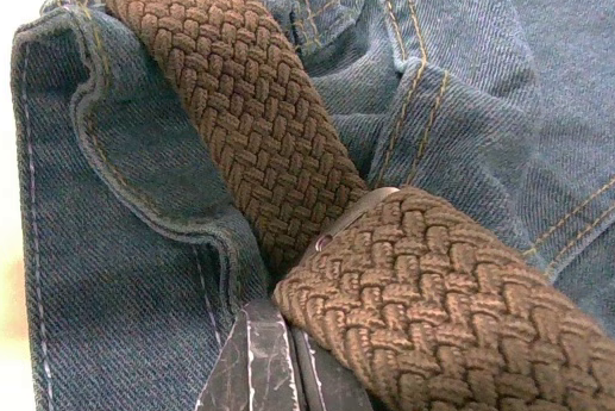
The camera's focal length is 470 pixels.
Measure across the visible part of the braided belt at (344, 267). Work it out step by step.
Actual span ≈ 3.2 cm
Edges: (293, 322), (418, 190)
Apparent span = √((418 - 293)² + (322 - 190)²) = 182 px
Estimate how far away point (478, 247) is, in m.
0.070
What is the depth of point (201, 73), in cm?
9.7
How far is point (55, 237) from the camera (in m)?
0.103
